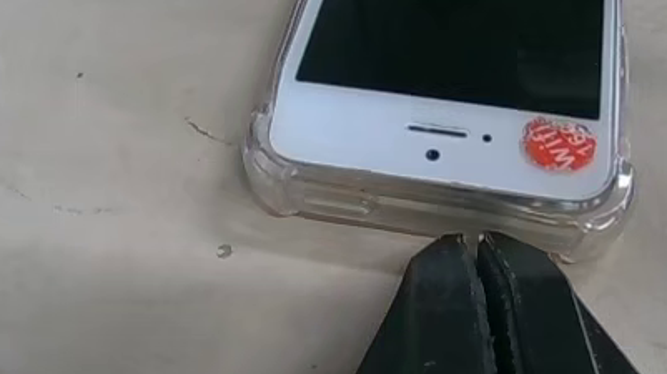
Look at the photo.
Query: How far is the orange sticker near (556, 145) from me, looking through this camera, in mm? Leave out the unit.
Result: 100
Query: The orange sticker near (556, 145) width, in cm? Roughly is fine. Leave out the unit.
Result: 1
